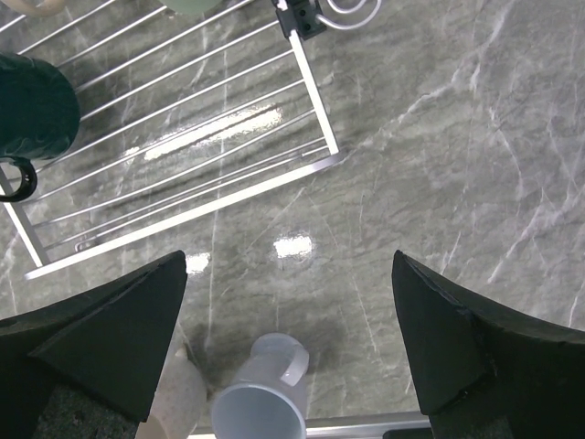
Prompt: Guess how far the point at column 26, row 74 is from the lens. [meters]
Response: 0.278m

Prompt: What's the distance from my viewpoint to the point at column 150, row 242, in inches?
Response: 15.3in

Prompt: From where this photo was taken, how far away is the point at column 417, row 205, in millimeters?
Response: 331mm

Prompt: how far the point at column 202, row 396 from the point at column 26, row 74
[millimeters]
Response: 348mm

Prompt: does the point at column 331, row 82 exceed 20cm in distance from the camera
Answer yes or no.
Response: yes

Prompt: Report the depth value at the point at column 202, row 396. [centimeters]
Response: 39.5cm

